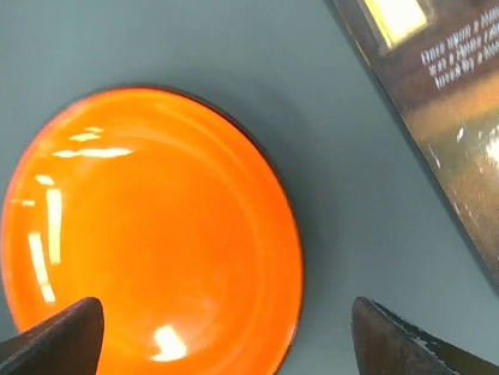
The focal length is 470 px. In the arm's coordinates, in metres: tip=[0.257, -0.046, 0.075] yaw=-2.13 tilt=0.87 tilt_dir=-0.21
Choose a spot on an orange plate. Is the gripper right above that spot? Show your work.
Orange plate: pixel (144, 206)
Spot straight below the gripper: (270, 285)
Gap right in the image ≈ -0.062 m
Gap up in the image ≈ 0.032 m
Image right, in the arm's axes = (cos(yaw), sin(yaw)) = (cos(-2.13), sin(-2.13)) = (-0.531, -0.848)
Image up, in the arm's axes = (-sin(yaw), cos(yaw)) = (0.848, -0.531)
Move = gap right * image right + gap up * image up = -0.062 * (-0.531, -0.848) + 0.032 * (0.848, -0.531) = (0.060, 0.036) m
Target = tip + move = (0.257, -0.046) + (0.060, 0.036) = (0.317, -0.010) m
Distance to move = sqrt(0.060^2 + 0.036^2) = 0.070 m
Lined up (within 0.02 m)? 0.070 >= 0.02, so no
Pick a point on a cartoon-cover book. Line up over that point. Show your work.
Cartoon-cover book: pixel (493, 47)
Spot straight below the gripper: (270, 285)
Gap right in the image ≈ 0.078 m
Gap up in the image ≈ 0.086 m
Image right, in the arm's axes = (cos(yaw), sin(yaw)) = (cos(-2.13), sin(-2.13)) = (-0.531, -0.848)
Image up, in the arm's axes = (-sin(yaw), cos(yaw)) = (0.848, -0.531)
Move = gap right * image right + gap up * image up = 0.078 * (-0.531, -0.848) + 0.086 * (0.848, -0.531) = (0.032, -0.112) m
Target = tip + move = (0.257, -0.046) + (0.032, -0.112) = (0.289, -0.158) m
Distance to move = sqrt(0.032^2 + (-0.112)^2) = 0.116 m
Lined up before moving (within 0.02 m)? 0.116 >= 0.02, so no
